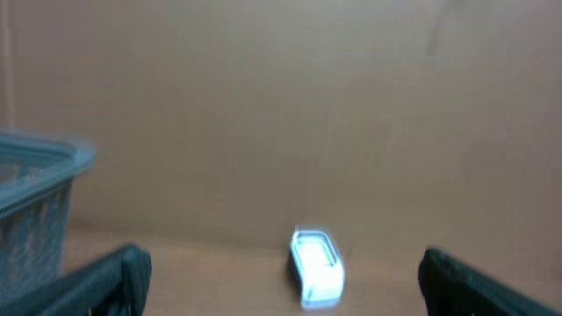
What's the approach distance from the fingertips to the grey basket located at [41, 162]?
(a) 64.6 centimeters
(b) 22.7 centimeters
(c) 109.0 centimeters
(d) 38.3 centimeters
(b)
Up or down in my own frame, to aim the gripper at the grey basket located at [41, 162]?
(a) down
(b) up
(a)
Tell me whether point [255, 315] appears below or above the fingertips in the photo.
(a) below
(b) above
(a)
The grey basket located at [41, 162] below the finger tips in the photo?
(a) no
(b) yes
(a)
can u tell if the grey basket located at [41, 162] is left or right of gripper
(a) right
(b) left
(b)
